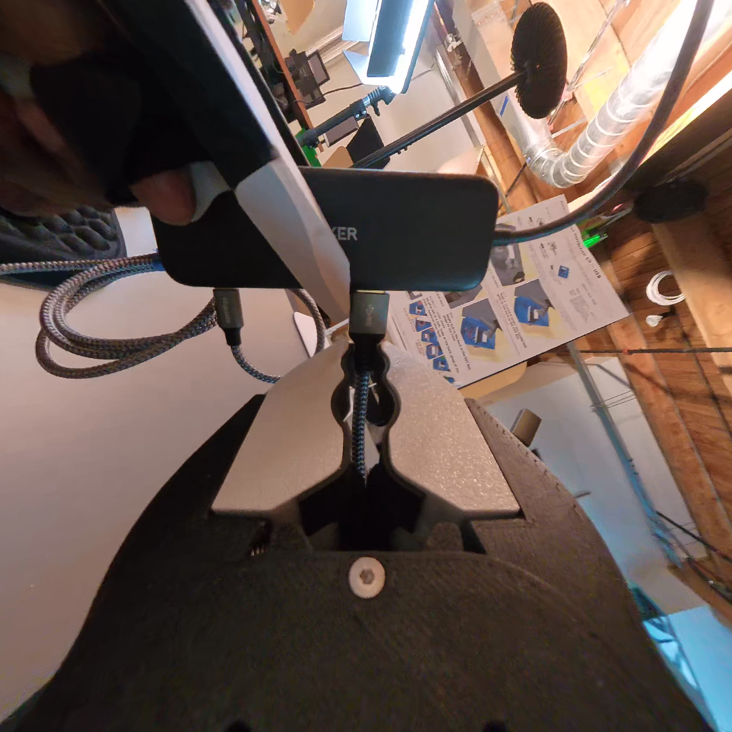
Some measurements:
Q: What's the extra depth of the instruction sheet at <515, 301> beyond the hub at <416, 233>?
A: About 19.4 inches.
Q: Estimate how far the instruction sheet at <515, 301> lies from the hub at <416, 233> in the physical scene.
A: About 22.4 inches.
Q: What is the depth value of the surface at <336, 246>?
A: About 3.8 inches.
